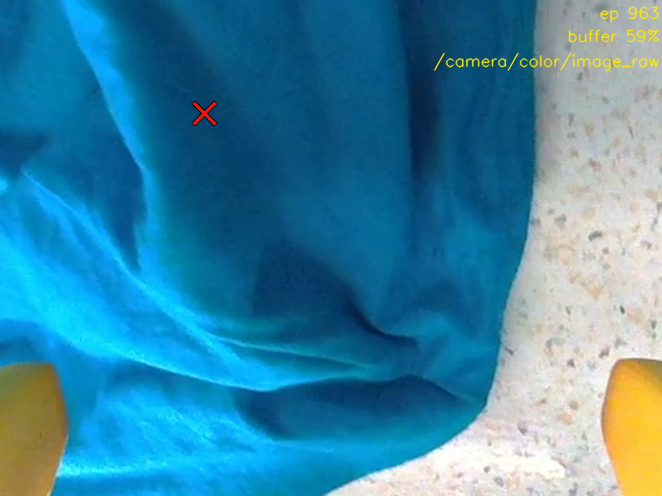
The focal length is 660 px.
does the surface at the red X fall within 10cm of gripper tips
Yes
